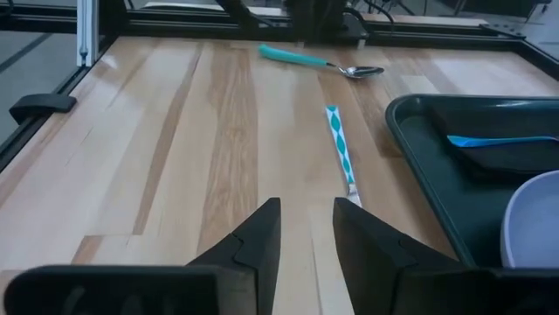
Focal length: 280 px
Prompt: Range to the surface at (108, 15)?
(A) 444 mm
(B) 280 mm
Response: (A)

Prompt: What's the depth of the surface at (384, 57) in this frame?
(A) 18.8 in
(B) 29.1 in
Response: (A)

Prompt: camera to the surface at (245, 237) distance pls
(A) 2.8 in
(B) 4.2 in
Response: (A)

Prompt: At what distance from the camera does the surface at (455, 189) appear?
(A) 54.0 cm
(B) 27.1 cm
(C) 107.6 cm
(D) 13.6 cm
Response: (B)

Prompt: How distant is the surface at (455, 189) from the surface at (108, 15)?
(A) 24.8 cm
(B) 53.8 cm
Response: (B)

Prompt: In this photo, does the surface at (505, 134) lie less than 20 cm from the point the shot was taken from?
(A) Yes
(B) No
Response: (B)

